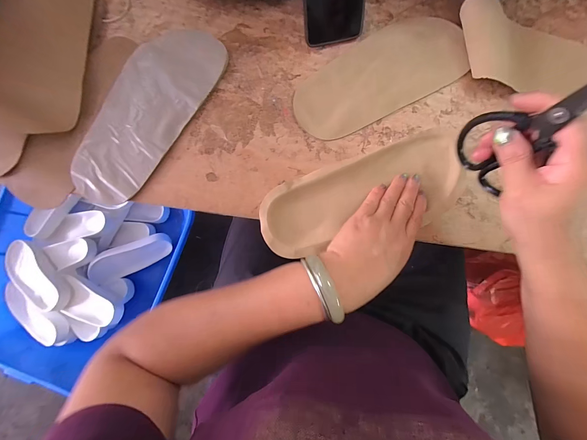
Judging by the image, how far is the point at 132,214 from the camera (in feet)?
2.715

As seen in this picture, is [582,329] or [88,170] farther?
[88,170]

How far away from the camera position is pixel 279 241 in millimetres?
302

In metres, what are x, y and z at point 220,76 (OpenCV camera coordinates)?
(-0.097, -0.193, 0.359)

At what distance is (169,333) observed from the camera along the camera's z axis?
252 mm

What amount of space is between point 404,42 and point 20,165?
0.526 metres

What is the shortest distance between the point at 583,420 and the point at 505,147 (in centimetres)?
25.3

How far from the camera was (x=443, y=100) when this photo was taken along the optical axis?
1.188 ft

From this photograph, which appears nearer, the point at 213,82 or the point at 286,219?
the point at 286,219

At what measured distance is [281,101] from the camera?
1.175ft

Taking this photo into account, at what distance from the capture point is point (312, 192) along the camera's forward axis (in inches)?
12.22

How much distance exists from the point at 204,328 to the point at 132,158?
0.234 m

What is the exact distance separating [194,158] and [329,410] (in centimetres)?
30.8

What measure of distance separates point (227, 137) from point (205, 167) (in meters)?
0.048

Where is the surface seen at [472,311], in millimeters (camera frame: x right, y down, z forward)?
(583, 298, 872)

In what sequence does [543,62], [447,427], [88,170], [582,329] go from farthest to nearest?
[543,62] → [88,170] → [582,329] → [447,427]

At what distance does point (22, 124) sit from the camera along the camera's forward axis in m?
0.318

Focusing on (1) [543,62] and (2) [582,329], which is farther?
(1) [543,62]

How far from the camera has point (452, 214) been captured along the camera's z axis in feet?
1.113

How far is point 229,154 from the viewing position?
1.141ft

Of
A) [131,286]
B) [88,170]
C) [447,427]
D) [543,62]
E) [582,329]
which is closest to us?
[447,427]

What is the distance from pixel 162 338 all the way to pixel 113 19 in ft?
1.386

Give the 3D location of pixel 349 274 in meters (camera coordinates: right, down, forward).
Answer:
(0.052, 0.051, 0.249)
